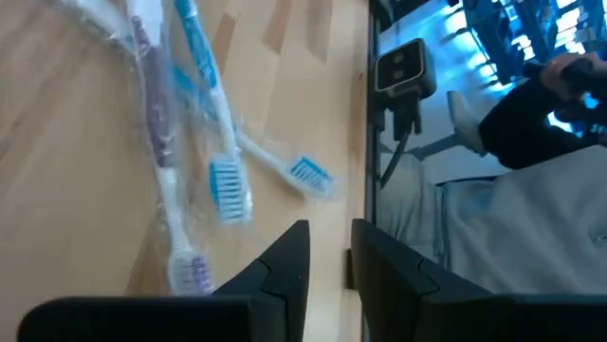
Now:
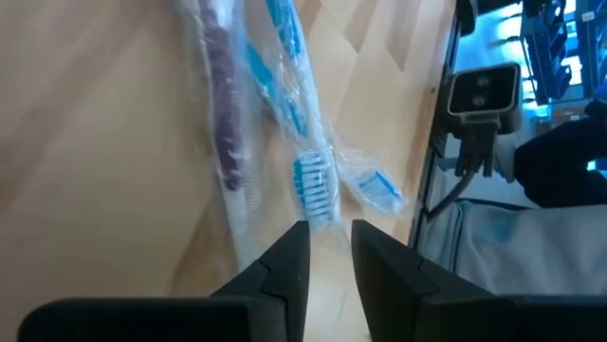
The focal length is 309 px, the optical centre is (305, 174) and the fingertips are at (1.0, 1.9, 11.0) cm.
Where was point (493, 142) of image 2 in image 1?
[417, 106]
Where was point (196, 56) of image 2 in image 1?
[134, 77]
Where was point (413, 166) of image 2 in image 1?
[356, 140]
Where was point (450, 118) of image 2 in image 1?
[379, 95]
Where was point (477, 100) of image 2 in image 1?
[397, 74]
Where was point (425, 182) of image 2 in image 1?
[371, 153]
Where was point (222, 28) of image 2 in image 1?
[154, 47]
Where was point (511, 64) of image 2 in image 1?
[417, 39]
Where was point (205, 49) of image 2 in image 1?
[141, 70]
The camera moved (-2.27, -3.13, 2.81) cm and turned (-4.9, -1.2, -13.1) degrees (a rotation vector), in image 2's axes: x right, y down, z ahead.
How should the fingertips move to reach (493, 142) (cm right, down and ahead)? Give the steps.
In image 1: (417, 106)
Lens distortion: small
Corrected for the turn = (417, 106) rotated by (4.9, 1.2, 13.1) degrees = (443, 106)
Disparity in x = 443 - 493 = -50 px
Pixels from centre = 443 - 305 = 138 px
Depth = (focal length · move right - pixels from centre · move ahead) / disparity = (309 · (-2.27) - 138 · 2.81) / (-50) = (-701.43 - 387.78) / (-50) = -1089.21 / (-50) = 21.8 cm
Right of the camera ≈ 13.5 cm
Down from the camera ≈ -2.2 cm
Offset = (right, down, depth) - fingertips = (13.5, -2.2, 21.8) - (1.0, 1.9, 11.0) = (12.5, -4.1, 10.8) cm
Between the fingers? no
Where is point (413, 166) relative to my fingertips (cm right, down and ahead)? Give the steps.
In image 1: (356, 140)
Lens distortion: small
Corrected for the turn = (356, 140) rotated by (4.9, 1.2, 13.1) degrees = (373, 126)
Disparity in x = 373 - 413 = -40 px
Pixels from centre = 373 - 305 = 68 px
Depth = (focal length · move right - pixels from centre · move ahead) / disparity = (309 · (-2.27) - 68 · 2.81) / (-40) = (-701.43 - 191.08) / (-40) = -892.51 / (-40) = 22.3 cm
Right of the camera = (x - centre x) · depth / focal length = (413 - 305) · 22.3 / 309 = 7.8 cm
Down from the camera = (y - centre y) · depth / focal length = (166 - 174) · 22.3 / 309 = -0.6 cm
Offset = (right, down, depth) - fingertips = (7.8, -0.6, 22.3) - (1.0, 1.9, 11.0) = (6.8, -2.5, 11.3) cm
Between the fingers? no
